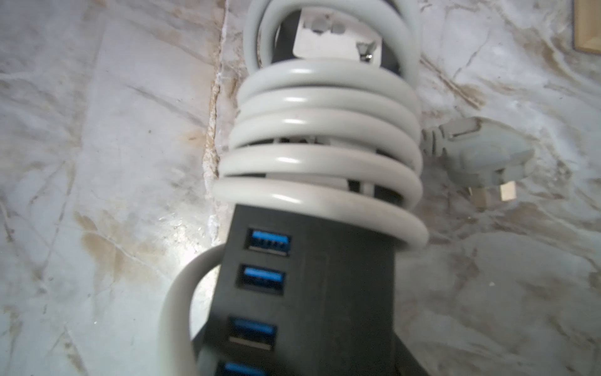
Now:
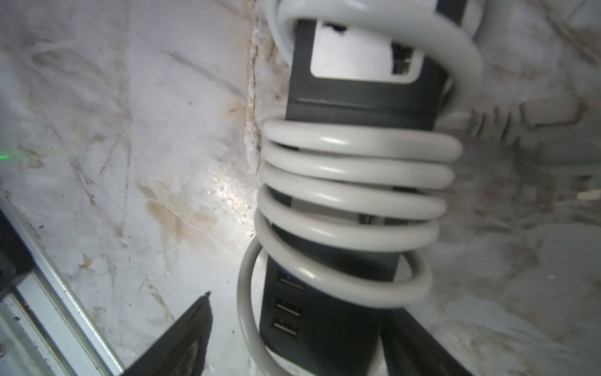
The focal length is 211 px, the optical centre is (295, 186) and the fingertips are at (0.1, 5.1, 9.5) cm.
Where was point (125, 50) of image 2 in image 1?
[88, 84]
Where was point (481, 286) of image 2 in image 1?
[437, 300]
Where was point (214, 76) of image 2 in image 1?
[177, 108]
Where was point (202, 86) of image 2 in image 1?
[164, 116]
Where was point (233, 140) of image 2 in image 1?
[191, 166]
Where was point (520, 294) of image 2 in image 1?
[471, 305]
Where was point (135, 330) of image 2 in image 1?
out of view
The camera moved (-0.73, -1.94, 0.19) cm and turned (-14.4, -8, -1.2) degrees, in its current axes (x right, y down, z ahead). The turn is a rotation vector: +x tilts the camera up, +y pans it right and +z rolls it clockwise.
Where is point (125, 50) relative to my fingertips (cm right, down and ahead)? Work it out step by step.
Same point in image 1: (88, 84)
Lens distortion: small
Corrected for the turn = (88, 84) rotated by (14.4, 8, 1.2) degrees = (115, 23)
Shift in y = 23 - 50 = -27 px
Pixels from centre = 23 - 186 = -163 px
Depth = (focal length * move down - pixels from centre * move ahead) / shift = (211 * (-1.94) - (-163) * 0.19) / (-27) = (-409.34 - (-30.97)) / (-27) = -378.37 / (-27) = 14.0 cm
Right of the camera ≈ -11.4 cm
Down from the camera ≈ -8.4 cm
Offset = (right, down, depth) - fingertips = (-11.4, -8.4, 14.0) - (0.1, 5.1, 9.5) = (-11.5, -13.5, 4.5) cm
Between the fingers? no
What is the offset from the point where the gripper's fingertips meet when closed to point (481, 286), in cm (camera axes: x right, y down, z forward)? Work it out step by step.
Same point in image 1: (437, 300)
Lens distortion: small
Corrected for the turn = (437, 300) rotated by (14.4, 8, 1.2) degrees = (464, 250)
Shift in y = 250 - 286 = -36 px
Pixels from centre = 250 - 186 = 64 px
Depth = (focal length * move down - pixels from centre * move ahead) / shift = (211 * (-1.94) - 64 * 0.19) / (-36) = (-409.34 - 12.16) / (-36) = -421.5 / (-36) = 11.7 cm
Right of the camera ≈ 10.4 cm
Down from the camera ≈ 5.2 cm
Offset = (right, down, depth) - fingertips = (10.4, 5.2, 11.7) - (0.1, 5.1, 9.5) = (10.3, 0.1, 2.2) cm
Between the fingers? no
